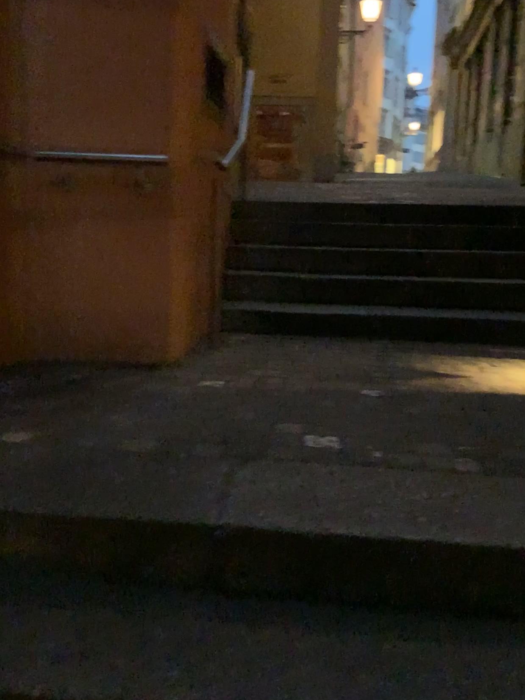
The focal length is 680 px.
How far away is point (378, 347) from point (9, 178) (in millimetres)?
1838

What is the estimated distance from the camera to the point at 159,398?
2.35 meters

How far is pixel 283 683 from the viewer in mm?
1197

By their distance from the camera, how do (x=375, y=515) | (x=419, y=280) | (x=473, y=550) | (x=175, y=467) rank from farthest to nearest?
(x=419, y=280) > (x=175, y=467) > (x=375, y=515) > (x=473, y=550)

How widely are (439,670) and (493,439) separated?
92 cm

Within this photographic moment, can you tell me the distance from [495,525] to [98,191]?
1.96 metres

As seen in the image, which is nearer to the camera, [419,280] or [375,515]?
[375,515]

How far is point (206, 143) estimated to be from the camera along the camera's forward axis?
3377 mm

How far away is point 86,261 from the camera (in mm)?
2730

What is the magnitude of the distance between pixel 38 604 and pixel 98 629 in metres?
0.16

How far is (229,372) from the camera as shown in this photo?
2732 millimetres

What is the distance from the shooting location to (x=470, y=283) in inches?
157

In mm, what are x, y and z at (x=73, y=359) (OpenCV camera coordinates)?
(-783, 40, 2800)

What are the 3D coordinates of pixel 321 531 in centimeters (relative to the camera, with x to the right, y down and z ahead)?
(12, 38, 144)

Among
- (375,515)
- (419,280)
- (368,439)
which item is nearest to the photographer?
(375,515)

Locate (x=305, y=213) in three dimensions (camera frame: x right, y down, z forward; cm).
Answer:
(31, -99, 491)

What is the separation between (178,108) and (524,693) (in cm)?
236

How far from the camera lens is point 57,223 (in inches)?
106

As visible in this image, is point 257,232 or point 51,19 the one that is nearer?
point 51,19

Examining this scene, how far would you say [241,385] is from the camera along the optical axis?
2542 mm

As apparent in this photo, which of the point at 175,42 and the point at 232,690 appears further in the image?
the point at 175,42

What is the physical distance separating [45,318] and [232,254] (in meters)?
1.65

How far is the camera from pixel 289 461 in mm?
1806
